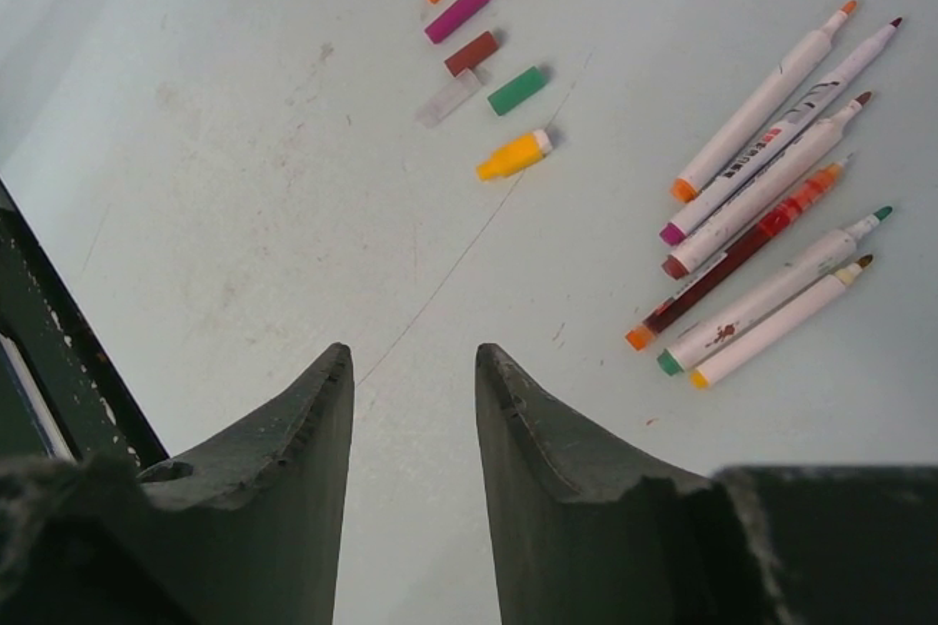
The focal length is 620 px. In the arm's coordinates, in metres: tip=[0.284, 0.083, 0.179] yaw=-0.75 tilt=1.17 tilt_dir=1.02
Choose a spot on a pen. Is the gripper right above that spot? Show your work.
Pen: pixel (812, 49)
Going straight down, the gripper lands at: (568, 393)
Gap right in the image ≈ 0.123 m
Gap up in the image ≈ 0.146 m
Image right, in the arm's axes = (cos(yaw), sin(yaw)) = (cos(-0.75), sin(-0.75)) = (0.732, -0.682)
Image up, in the arm's axes = (-sin(yaw), cos(yaw)) = (0.682, 0.732)
Move = gap right · image right + gap up · image up = 0.123 · (0.732, -0.682) + 0.146 · (0.682, 0.732) = (0.190, 0.023) m
New position = tip + move = (0.284, 0.083) + (0.190, 0.023) = (0.474, 0.106) m
Length of the move = √(0.190² + 0.023²) = 0.191 m
Lined up (within 0.02 m)? 0.191 ≥ 0.02, so no
